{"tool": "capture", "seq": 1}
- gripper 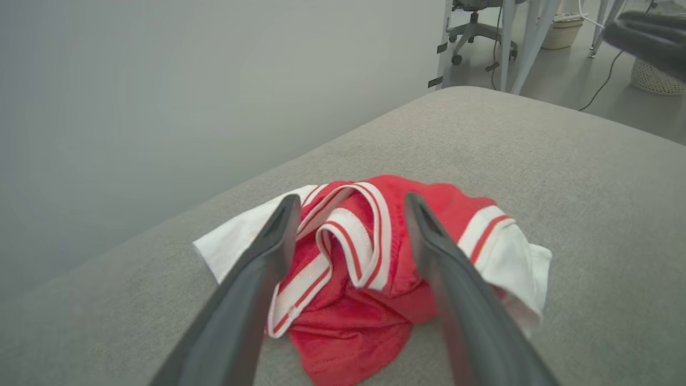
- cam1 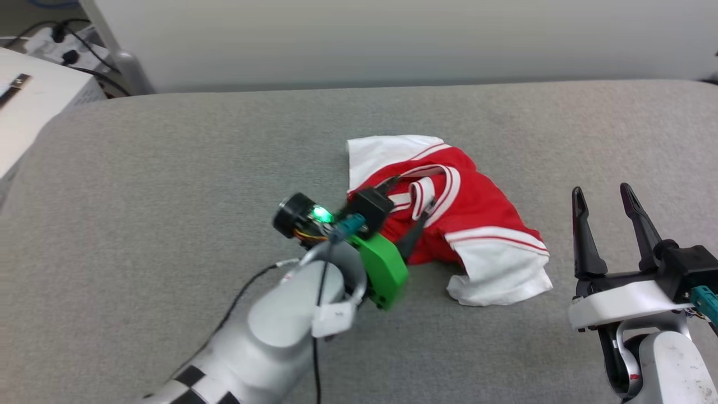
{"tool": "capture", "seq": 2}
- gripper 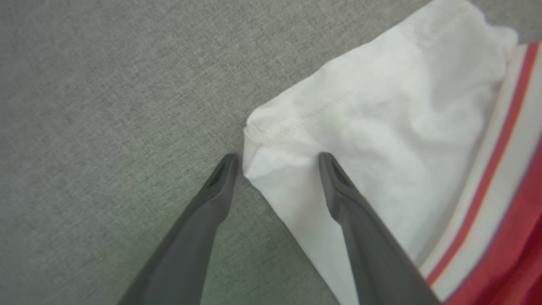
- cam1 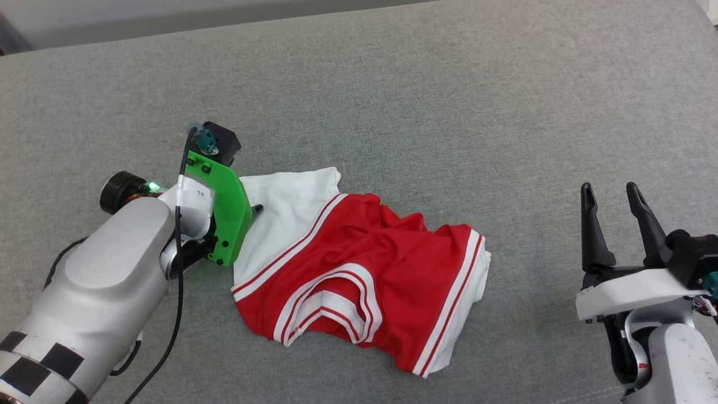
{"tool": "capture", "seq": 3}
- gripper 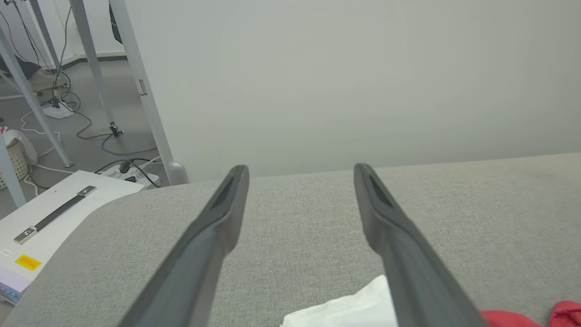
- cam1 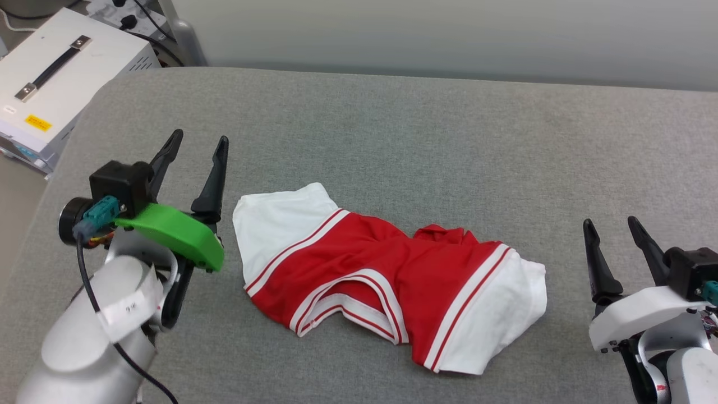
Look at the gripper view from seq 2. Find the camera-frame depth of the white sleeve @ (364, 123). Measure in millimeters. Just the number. 93
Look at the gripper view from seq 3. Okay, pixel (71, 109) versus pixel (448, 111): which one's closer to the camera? pixel (448, 111)
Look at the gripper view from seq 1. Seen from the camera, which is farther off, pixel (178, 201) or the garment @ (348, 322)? pixel (178, 201)
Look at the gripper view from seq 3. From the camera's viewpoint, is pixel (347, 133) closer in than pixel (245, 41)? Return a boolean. False
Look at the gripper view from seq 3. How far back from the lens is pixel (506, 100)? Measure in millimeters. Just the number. 533
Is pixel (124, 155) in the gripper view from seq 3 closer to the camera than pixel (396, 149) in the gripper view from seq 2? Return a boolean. False
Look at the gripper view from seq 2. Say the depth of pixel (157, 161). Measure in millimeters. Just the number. 90
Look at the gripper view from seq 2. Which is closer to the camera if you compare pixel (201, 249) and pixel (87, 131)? pixel (201, 249)
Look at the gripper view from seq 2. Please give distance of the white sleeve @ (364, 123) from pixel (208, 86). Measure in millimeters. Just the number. 71
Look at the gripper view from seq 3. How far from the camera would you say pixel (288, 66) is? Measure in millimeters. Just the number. 493
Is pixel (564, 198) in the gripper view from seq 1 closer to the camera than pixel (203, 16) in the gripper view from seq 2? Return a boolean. False
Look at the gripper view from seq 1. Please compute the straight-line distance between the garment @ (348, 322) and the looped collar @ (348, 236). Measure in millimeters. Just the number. 60
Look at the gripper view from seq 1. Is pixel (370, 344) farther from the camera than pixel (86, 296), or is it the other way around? pixel (86, 296)
